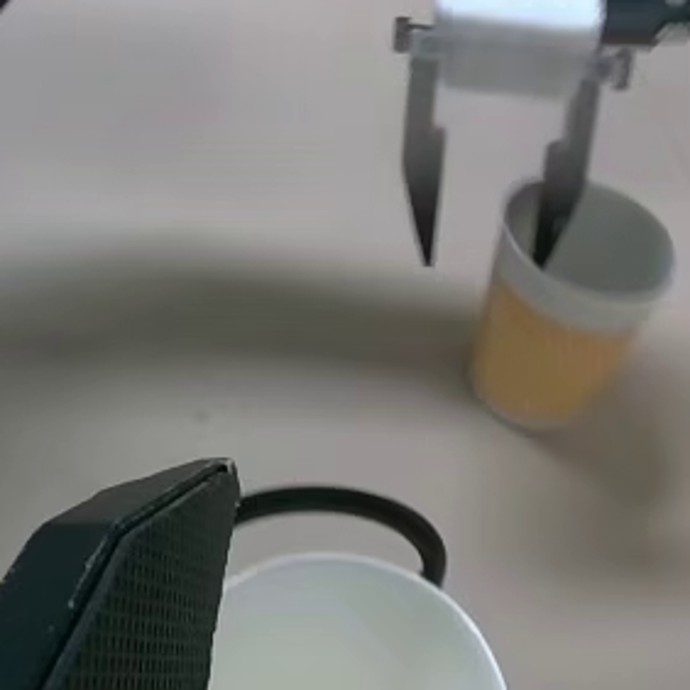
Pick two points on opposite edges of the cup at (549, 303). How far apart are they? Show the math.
True size ≈ 5.8 cm
Opposite edges: (489, 290), (642, 325)
Size in pixels = √((642 - 489)² + (325 - 290)²) = 157 px
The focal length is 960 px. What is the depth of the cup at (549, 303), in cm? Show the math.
Distance = focal length · true size / size in pixels = 960 · 5.8 / 157 = 35.5 cm
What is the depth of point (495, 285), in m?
0.36
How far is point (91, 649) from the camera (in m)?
0.07
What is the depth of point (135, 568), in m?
0.07
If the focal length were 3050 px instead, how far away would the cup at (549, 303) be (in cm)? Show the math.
Distance = focal length · true size / size in pixels = 3050 · 5.8 / 157 = 112.7 cm
